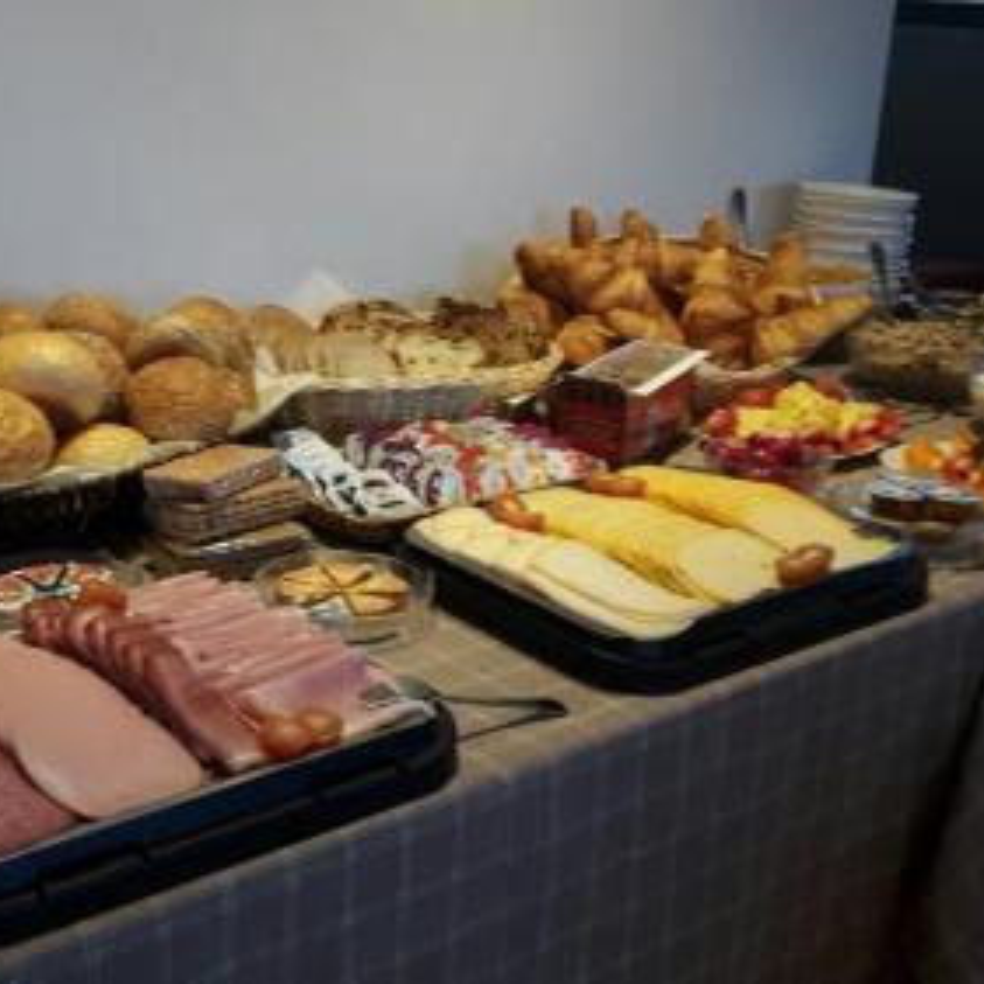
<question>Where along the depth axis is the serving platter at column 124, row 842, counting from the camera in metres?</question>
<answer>It's roughly 1.40 m from the lens.</answer>
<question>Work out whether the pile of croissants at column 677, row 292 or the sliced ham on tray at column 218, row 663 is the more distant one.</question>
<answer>I'd go with the pile of croissants.</answer>
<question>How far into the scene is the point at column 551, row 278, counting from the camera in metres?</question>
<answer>Close to 2.37 m.</answer>
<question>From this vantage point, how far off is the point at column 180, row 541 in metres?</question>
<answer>Depth: 1.81 m.</answer>
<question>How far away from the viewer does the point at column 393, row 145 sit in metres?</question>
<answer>About 2.33 m.</answer>
